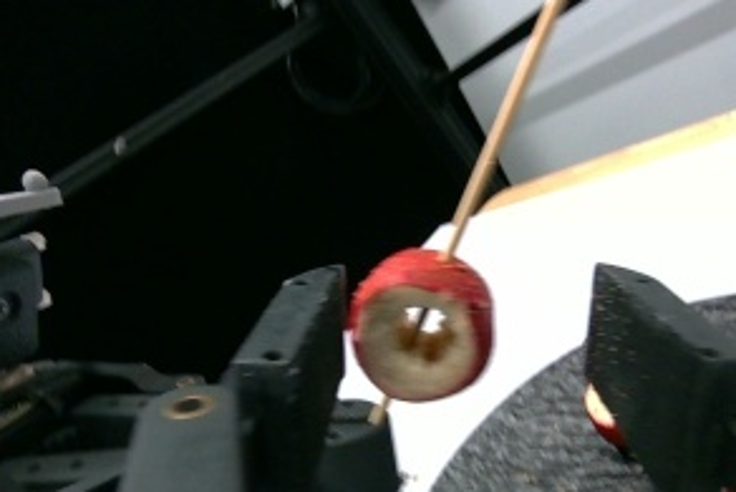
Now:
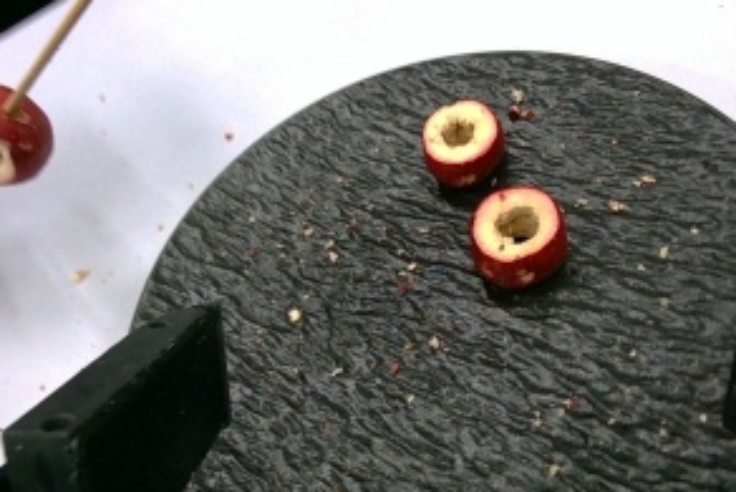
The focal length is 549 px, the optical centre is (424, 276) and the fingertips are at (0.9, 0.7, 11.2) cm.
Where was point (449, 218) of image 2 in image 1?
[642, 475]
